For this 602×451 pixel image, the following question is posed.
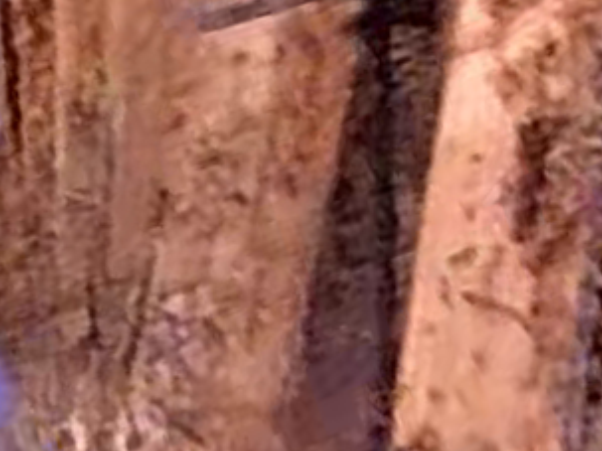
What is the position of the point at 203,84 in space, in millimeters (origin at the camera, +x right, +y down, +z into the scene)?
(-66, -99, 989)

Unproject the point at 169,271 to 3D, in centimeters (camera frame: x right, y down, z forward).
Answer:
(-8.4, 3.0, 94.0)

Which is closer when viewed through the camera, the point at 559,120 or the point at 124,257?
the point at 559,120

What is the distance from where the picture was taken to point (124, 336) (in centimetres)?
94.3

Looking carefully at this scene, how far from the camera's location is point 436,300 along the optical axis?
890mm

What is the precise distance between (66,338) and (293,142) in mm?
198

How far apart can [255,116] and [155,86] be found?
0.259 feet

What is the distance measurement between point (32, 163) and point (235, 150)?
0.15 metres

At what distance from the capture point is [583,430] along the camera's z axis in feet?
2.67

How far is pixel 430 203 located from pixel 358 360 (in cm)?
11.9

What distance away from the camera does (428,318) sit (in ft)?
2.92

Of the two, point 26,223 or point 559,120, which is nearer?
point 559,120

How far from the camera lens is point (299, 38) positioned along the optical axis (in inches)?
38.66

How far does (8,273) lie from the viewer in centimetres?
100.4

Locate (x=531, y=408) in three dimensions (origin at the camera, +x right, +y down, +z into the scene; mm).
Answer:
(136, 109, 821)

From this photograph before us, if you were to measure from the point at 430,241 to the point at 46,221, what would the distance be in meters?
0.27

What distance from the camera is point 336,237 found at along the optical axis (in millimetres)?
977

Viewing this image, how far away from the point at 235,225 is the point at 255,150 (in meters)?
0.05

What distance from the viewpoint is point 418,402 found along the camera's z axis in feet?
2.85

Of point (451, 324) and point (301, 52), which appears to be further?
point (301, 52)

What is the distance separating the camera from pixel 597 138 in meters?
0.85
